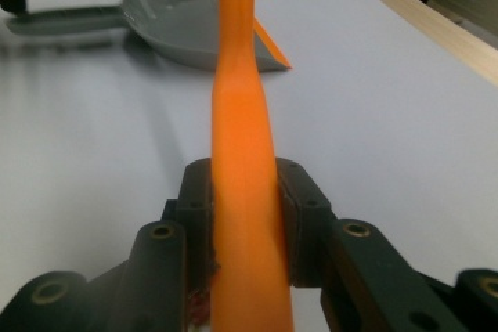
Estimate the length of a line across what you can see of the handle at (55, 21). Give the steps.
Actual size ≈ 10.2 cm
Opposite edges: (9, 26), (123, 15)
Size in the image = √((123 - 9)² + (26 - 15)²) = 115 px
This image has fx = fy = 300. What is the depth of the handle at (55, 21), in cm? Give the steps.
Depth = focal length × actual size / size in the image = 300 × 10.2 / 115 = 26.6 cm
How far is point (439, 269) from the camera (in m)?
0.179
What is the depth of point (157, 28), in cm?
33.3
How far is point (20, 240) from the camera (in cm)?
18.5
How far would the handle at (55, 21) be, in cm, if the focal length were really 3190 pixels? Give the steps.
Depth = focal length × actual size / size in the image = 3190 × 10.2 / 115 = 282.9 cm
